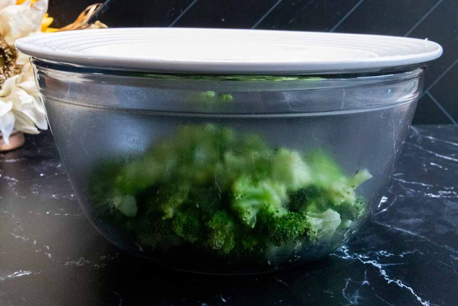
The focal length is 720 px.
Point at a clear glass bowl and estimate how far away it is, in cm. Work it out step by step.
Location: (227, 158)
Opposite edges: (60, 153), (392, 161)
Size in pixels = sqrt((392 - 60)^2 + (161 - 153)^2) = 332 px
Physical size: about 18.5 cm
Distance from the camera = focal length * physical size / size in pixels = 720 * 18.5 / 332 = 40.1 cm
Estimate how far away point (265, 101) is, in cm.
38.4
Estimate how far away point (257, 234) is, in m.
0.407
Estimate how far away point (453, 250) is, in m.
0.513
